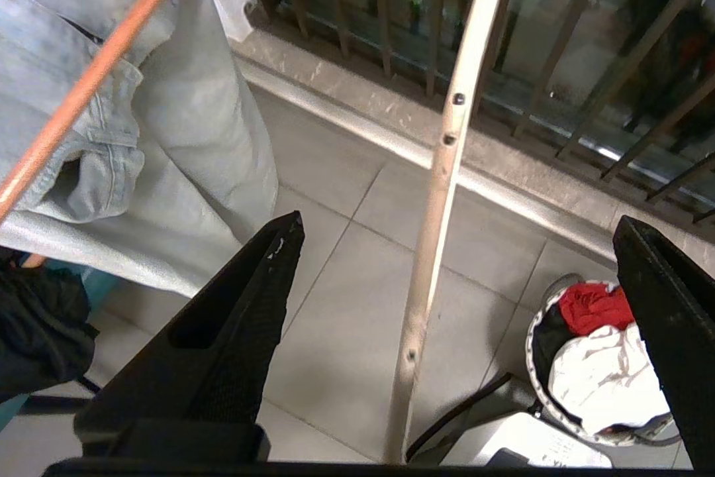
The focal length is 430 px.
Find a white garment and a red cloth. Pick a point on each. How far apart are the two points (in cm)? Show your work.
White garment: at (606, 387), depth ≈ 90.2 cm
Red cloth: at (593, 307), depth ≈ 99.2 cm
Offset in the image plane ≈ 15.5 cm
Depth offset = 99.2 - 90.2 = 9.0 cm
Distance = √(offset in the image plane² + depth offset²) = √(15.5² + 9.0²) = 17.9 cm
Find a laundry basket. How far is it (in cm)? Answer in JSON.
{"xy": [535, 360], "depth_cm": 99.7}
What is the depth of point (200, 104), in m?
0.599
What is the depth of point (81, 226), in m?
0.432
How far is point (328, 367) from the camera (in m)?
1.324
